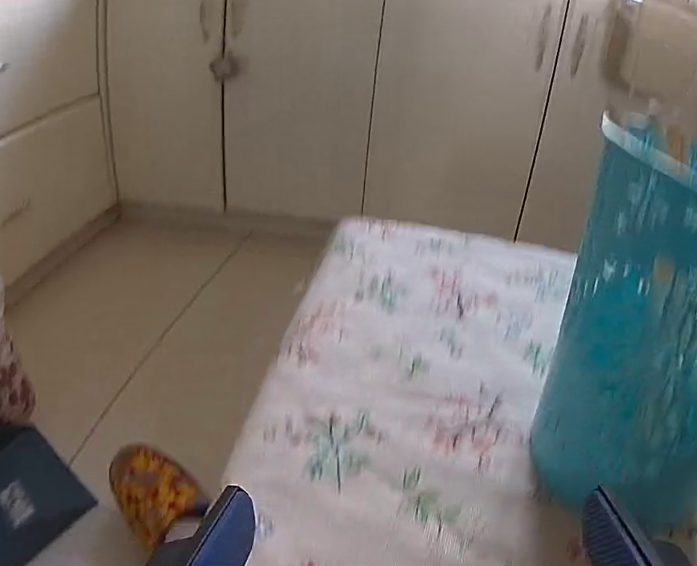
Between the surface at (x=143, y=155) and the slipper seen at (x=151, y=483), which is further from where the shot was taken? Format: JSON
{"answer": "surface at (x=143, y=155)"}
Depth estimate for the teal dustpan seen at (x=11, y=491), please. In centimetres, please. Format: JSON
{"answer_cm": 61.4}
What's the z-distance of the surface at (x=695, y=150) from the camera? In centimetres, please. Format: JSON
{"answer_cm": 19.3}
How far away does the surface at (x=170, y=501) sit from the point where this was shot? In centimetres, please. Format: JSON
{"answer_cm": 50.6}
